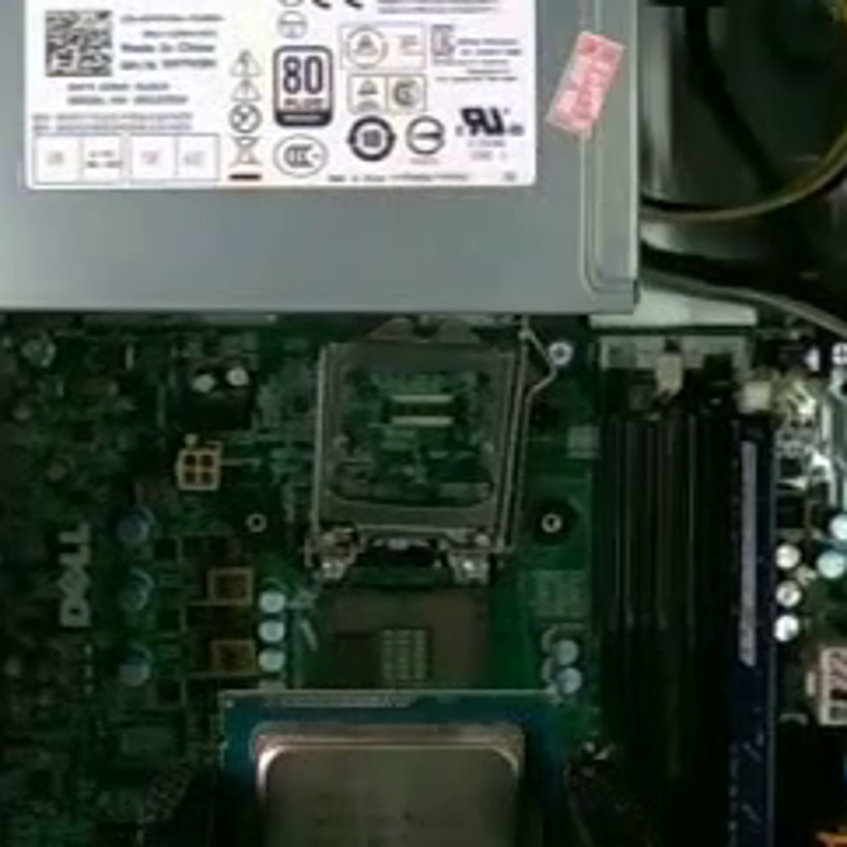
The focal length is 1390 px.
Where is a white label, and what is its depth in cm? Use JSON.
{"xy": [208, 47], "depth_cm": 21.1}
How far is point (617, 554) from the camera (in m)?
0.349
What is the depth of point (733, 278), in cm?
35.2
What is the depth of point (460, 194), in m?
0.211
